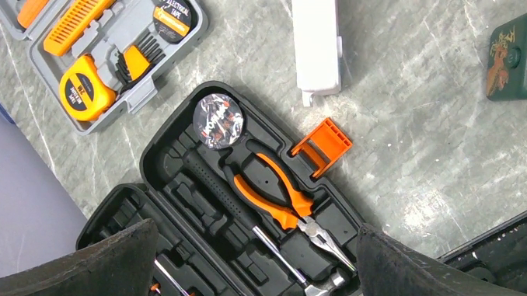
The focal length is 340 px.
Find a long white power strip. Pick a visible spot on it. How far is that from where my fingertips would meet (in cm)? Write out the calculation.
Where the fingertips would meet: pixel (256, 228), depth: about 14.9 cm
Long white power strip: pixel (318, 40), depth: about 23.9 cm
Forward = object depth - fingertip depth = 23.9 - 14.9 = 9.0 cm
Right of the fingertips: about 4.0 cm
Down from the fingertips: about -12.3 cm
Straight-line distance = sqrt(forward^2 + right^2 + down^2) = sqrt(9.0^2 + 4.0^2 + (-12.3)^2) = 15.8 cm
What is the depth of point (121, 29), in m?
0.348
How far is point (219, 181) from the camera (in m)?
0.348
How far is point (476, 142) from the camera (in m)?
0.293
